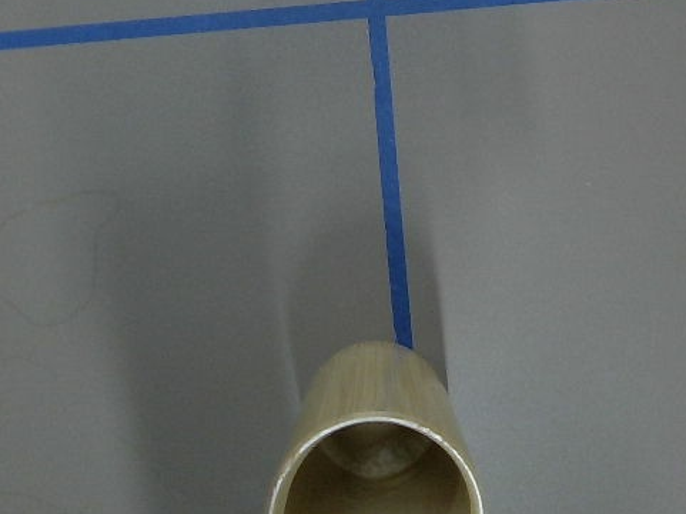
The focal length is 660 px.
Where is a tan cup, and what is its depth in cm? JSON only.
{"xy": [378, 469], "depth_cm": 34.9}
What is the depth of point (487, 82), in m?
0.37
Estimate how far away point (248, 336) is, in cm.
37.1
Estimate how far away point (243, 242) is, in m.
0.37
